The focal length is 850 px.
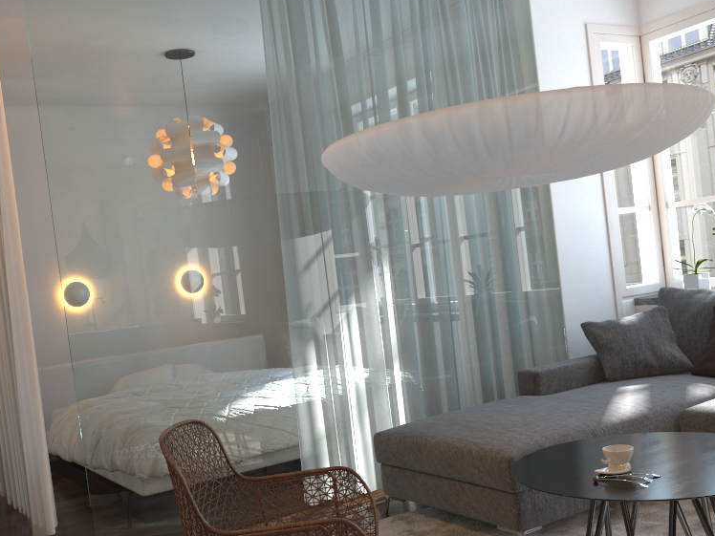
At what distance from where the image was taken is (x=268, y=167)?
13.3 ft

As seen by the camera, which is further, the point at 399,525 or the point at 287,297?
the point at 287,297

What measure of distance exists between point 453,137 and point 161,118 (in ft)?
5.31

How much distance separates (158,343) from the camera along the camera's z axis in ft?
12.1

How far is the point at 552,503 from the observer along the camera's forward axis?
10.9 feet

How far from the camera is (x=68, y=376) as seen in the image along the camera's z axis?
625cm

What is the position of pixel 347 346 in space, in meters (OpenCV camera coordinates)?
(-0.05, 0.39, 4.21)

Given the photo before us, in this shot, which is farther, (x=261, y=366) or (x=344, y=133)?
(x=344, y=133)

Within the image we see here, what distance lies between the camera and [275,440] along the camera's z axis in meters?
3.96

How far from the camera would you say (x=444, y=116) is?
266 centimetres

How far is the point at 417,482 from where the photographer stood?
3.77 metres

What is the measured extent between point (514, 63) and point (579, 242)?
1.13 m

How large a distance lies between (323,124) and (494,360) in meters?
1.62

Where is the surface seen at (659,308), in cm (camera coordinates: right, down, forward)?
(168, 23, 474)

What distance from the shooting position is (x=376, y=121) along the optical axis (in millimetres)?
4400

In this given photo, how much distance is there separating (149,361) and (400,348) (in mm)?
1344

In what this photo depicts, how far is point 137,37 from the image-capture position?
3748 millimetres

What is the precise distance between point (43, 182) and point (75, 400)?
69.0 inches

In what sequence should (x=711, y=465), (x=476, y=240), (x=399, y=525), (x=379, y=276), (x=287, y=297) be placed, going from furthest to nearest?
(x=476, y=240) → (x=379, y=276) → (x=287, y=297) → (x=399, y=525) → (x=711, y=465)

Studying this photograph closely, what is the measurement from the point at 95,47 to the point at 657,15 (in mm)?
3563

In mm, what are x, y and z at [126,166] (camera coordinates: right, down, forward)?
(-1002, -438, 3677)

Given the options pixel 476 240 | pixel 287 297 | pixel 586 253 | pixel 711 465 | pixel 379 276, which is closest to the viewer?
pixel 711 465

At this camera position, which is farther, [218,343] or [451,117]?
[218,343]
